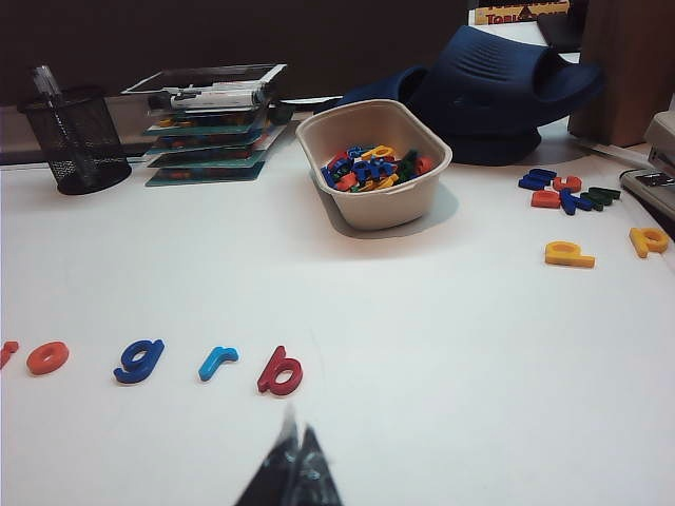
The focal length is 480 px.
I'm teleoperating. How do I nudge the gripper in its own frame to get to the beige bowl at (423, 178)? 65 mm right, 65 mm down, 287 mm forward
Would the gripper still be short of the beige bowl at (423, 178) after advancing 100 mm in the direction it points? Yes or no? yes
